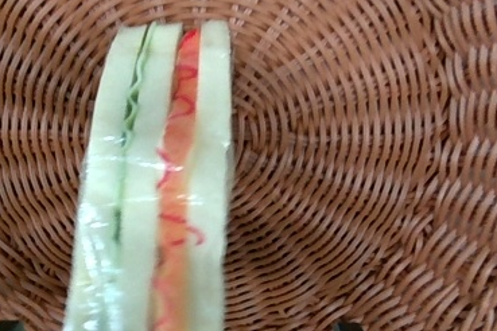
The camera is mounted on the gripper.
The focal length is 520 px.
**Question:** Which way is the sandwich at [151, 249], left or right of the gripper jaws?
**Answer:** Left.

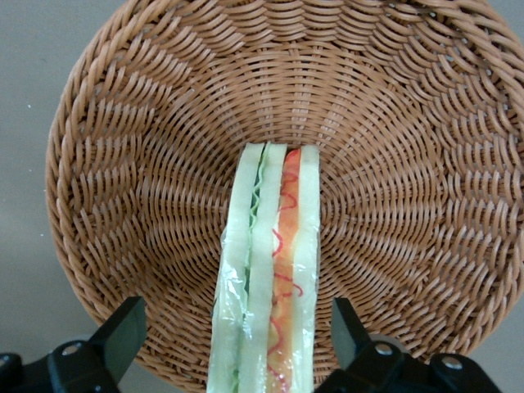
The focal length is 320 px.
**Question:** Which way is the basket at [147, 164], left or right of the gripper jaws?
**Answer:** Left.

